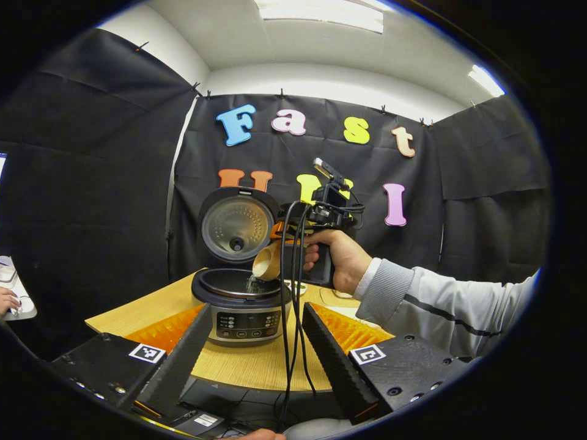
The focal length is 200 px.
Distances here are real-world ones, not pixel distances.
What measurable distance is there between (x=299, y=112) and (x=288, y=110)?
3.05 inches

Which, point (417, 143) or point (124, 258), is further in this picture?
point (417, 143)

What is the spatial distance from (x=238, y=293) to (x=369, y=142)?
1.234m

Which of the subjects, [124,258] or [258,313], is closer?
[258,313]

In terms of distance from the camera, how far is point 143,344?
0.054 meters

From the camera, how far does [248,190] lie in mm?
464

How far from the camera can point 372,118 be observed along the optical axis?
1122mm

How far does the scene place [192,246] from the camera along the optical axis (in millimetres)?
1005

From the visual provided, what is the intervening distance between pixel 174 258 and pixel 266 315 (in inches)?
36.72

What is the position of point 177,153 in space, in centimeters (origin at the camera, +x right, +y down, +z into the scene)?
(-70.6, -47.8, 99.0)

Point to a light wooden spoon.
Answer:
[267,261]

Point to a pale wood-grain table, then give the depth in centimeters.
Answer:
[254, 366], 26.8 centimeters

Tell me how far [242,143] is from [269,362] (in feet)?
3.885

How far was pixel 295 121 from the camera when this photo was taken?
110.1 cm

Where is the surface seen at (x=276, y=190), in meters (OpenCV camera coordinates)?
(-0.092, -0.189, 1.079)

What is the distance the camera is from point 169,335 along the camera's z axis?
0.253 feet

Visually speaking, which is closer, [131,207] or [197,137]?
[131,207]

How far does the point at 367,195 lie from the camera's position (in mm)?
1111

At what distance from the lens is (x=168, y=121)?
843mm
